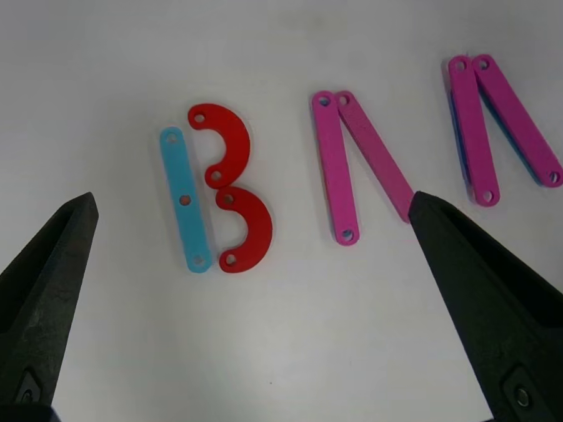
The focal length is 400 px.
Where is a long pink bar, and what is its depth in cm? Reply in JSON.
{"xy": [473, 133], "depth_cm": 33.7}
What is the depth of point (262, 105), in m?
0.342
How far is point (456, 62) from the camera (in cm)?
33.8
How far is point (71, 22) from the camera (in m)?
0.340
